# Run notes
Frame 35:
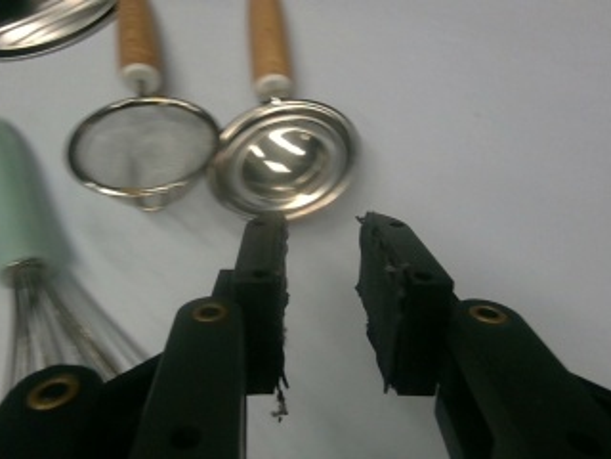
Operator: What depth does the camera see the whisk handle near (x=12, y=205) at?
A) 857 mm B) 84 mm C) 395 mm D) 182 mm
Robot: D) 182 mm
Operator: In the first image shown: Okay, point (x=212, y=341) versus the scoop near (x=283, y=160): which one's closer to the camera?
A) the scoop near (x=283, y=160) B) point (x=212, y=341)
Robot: B) point (x=212, y=341)
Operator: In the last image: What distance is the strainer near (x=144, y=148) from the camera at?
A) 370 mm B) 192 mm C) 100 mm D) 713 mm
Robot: B) 192 mm
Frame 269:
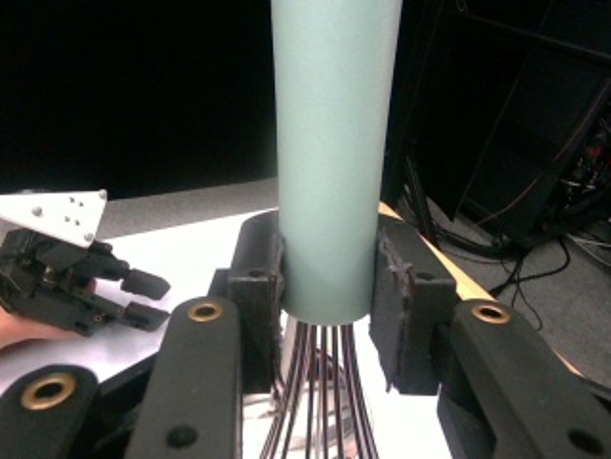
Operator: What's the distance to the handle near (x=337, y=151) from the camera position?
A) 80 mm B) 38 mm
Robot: A) 80 mm
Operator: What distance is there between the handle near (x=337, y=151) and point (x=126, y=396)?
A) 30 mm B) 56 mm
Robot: B) 56 mm
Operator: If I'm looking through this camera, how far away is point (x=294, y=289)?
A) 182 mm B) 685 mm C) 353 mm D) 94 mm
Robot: D) 94 mm
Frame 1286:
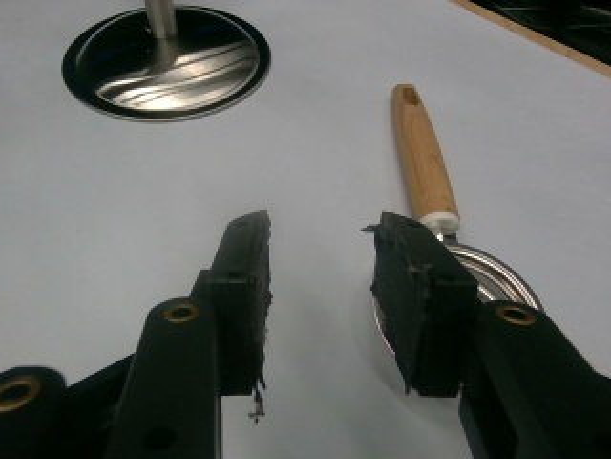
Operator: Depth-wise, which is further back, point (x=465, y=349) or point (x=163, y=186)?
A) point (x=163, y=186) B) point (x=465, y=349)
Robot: A) point (x=163, y=186)
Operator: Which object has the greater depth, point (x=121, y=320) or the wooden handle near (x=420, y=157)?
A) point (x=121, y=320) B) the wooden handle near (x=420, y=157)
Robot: B) the wooden handle near (x=420, y=157)
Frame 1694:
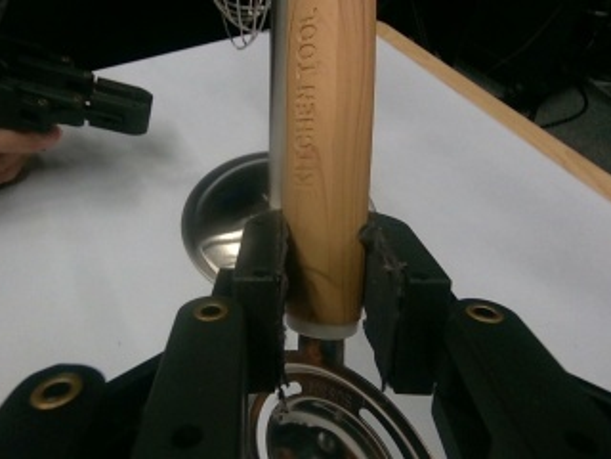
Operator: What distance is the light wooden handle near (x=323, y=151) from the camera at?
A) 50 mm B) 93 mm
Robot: B) 93 mm
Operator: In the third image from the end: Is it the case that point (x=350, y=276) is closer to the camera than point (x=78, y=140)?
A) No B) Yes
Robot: B) Yes
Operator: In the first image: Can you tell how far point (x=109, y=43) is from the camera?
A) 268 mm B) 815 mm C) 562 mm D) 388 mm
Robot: A) 268 mm
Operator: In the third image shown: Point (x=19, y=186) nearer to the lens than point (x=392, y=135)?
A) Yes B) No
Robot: A) Yes
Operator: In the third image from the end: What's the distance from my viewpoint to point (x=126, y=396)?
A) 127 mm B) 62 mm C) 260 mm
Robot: B) 62 mm
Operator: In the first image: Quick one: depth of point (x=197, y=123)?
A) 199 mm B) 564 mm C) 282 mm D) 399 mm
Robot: A) 199 mm
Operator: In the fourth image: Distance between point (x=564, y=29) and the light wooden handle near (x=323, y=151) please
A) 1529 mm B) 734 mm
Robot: A) 1529 mm
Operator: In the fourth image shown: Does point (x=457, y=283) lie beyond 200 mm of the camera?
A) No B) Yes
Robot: B) Yes
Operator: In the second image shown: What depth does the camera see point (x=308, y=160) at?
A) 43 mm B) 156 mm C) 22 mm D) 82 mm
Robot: D) 82 mm
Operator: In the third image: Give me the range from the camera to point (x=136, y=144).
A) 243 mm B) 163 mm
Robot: A) 243 mm
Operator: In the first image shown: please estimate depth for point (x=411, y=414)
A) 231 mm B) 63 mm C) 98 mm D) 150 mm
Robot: D) 150 mm
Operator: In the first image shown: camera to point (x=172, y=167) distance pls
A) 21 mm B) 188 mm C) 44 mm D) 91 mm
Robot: B) 188 mm
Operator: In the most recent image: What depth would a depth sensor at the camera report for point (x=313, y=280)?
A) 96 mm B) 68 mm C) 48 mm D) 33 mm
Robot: A) 96 mm
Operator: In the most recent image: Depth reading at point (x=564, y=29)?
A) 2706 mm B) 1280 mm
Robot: B) 1280 mm
